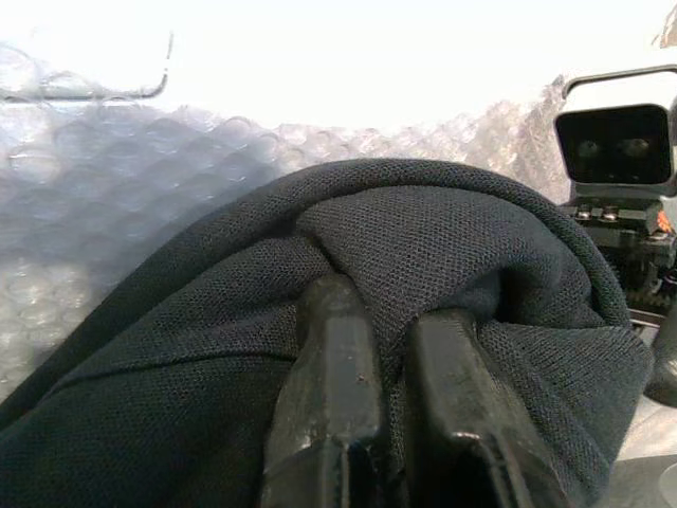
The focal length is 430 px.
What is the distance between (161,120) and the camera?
0.095 m

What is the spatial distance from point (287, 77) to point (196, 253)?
4.9 centimetres

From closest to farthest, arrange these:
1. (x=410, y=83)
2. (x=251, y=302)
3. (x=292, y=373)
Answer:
(x=292, y=373)
(x=251, y=302)
(x=410, y=83)

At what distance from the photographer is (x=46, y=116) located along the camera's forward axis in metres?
0.083

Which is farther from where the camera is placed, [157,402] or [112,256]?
[112,256]

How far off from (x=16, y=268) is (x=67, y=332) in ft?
0.082

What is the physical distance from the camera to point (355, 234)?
3.37 inches

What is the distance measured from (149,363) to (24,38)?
0.202 feet

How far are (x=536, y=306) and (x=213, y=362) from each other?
7.0 cm

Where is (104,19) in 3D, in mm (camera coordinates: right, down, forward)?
(-44, -44, 80)

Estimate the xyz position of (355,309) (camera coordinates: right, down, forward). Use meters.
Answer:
(0.002, 0.010, 0.075)

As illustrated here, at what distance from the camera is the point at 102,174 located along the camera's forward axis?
0.095 metres

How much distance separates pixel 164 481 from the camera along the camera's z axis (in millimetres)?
78

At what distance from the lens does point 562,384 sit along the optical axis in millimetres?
86

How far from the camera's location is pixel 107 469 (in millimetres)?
75

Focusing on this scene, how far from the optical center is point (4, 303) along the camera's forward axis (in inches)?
3.97

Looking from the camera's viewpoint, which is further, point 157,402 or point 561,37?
point 561,37

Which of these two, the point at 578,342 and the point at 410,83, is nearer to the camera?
the point at 578,342

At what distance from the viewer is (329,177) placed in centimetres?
9.5

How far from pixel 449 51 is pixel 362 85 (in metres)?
0.033

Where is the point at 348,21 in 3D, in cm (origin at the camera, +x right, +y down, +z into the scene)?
(0.2, -5.8, 10.7)

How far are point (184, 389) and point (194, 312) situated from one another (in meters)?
0.015

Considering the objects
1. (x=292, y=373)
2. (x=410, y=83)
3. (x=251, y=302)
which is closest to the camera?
(x=292, y=373)
